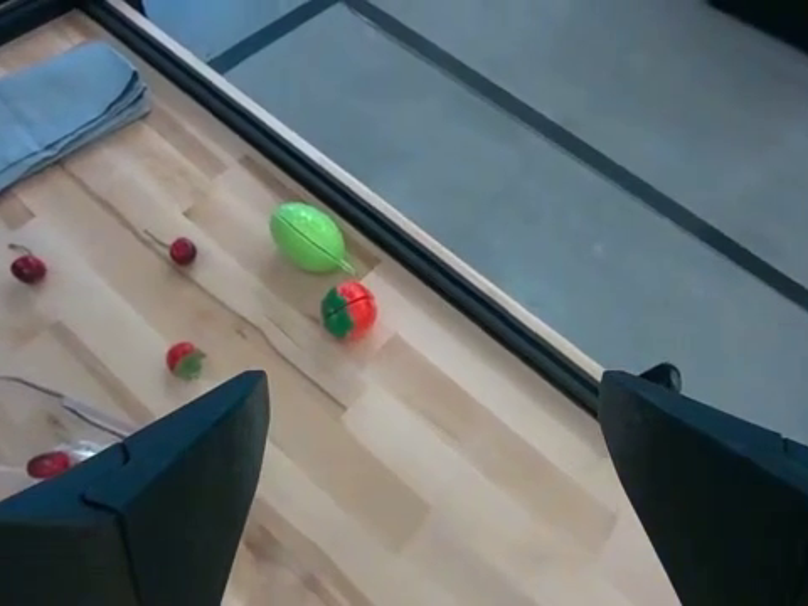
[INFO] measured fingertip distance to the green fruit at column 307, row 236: 35.6 cm.
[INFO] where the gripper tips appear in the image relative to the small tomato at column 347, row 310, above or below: Below.
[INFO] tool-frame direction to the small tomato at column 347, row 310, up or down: Down.
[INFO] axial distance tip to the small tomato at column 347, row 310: 29.6 cm.
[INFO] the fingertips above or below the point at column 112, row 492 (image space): Above.
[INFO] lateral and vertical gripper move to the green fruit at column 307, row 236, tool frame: 8.5 cm left / 5.3 cm down.
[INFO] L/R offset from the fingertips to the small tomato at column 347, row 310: 5.0 cm left.
